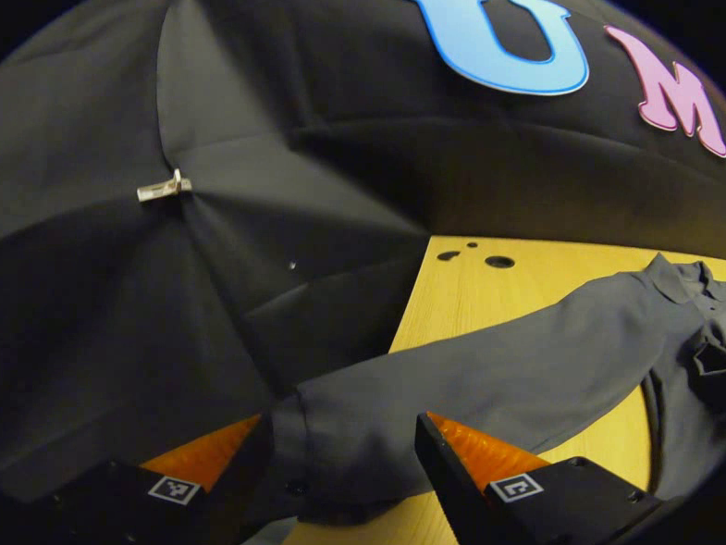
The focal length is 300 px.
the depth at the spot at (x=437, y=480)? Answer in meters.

Around 0.087 meters

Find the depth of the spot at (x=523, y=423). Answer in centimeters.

Around 18.4 centimeters

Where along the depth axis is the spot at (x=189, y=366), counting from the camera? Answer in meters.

Around 0.406 meters

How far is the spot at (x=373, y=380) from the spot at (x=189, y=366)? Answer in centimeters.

Around 34.1 centimeters

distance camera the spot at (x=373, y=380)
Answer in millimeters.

Around 253 millimeters

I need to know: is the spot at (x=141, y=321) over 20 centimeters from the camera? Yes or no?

Yes

